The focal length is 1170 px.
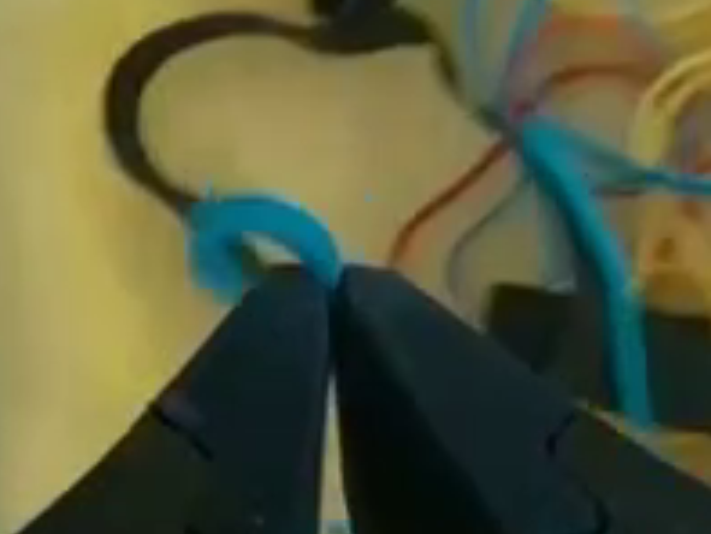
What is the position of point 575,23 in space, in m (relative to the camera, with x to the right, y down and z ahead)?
(0.051, -0.057, 0.276)

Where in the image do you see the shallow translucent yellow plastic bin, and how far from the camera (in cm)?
[30, 23], 34.6 cm

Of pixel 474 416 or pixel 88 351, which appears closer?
pixel 474 416

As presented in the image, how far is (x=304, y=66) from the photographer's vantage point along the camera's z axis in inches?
12.07

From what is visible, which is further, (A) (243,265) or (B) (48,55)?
(B) (48,55)

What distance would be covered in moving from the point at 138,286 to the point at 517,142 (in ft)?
0.363

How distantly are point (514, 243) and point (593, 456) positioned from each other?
20.7 centimetres

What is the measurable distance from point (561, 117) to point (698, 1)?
0.039 m

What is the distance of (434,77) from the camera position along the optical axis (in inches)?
11.47

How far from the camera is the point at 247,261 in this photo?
296 mm

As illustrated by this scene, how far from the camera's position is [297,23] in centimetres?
30.8

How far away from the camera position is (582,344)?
9.62 inches

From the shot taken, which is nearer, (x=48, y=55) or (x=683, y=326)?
(x=683, y=326)

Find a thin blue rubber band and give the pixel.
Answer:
(240,232)

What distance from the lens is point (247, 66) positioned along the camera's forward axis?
314mm

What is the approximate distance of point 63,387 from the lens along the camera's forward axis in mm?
325

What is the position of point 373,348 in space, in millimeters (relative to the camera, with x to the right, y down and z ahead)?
(1, 6, 89)

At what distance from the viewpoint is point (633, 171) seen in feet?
0.875

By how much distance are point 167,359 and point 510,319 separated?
0.100m
